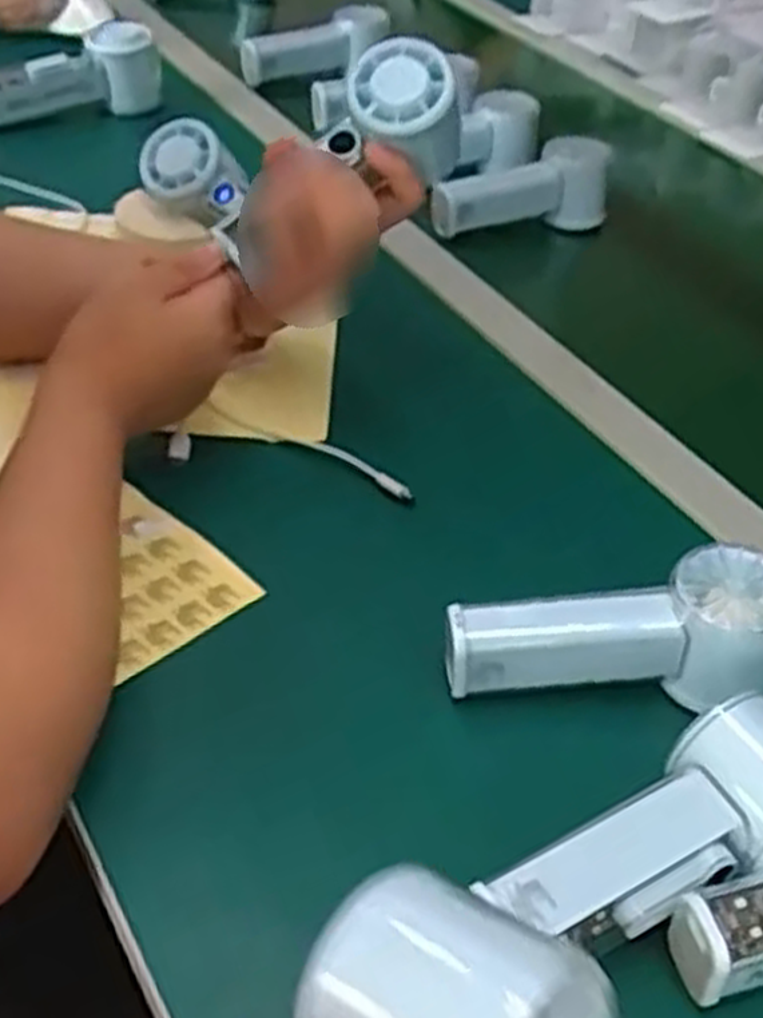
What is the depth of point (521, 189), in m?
0.828
